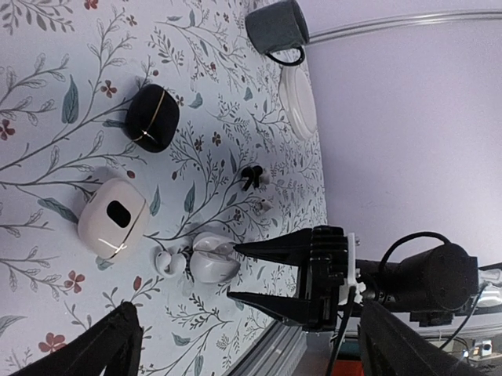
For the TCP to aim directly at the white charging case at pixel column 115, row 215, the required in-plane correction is three inches left and zero inches up.
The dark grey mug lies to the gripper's right.
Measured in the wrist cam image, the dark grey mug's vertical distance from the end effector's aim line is six inches up.
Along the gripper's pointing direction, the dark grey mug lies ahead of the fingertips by fifteen inches.
